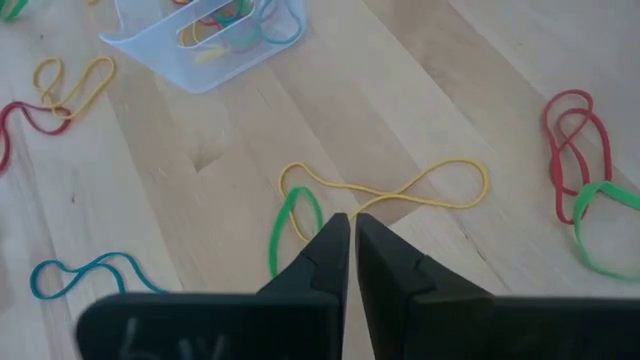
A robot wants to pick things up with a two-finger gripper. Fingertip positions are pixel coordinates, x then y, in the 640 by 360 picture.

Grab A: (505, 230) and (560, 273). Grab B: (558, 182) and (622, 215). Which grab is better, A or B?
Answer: B

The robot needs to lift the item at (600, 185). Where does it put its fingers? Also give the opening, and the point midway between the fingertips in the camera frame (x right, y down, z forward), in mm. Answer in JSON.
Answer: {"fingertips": [[555, 179], [611, 221]], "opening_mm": 35, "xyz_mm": [154, 12, 188]}

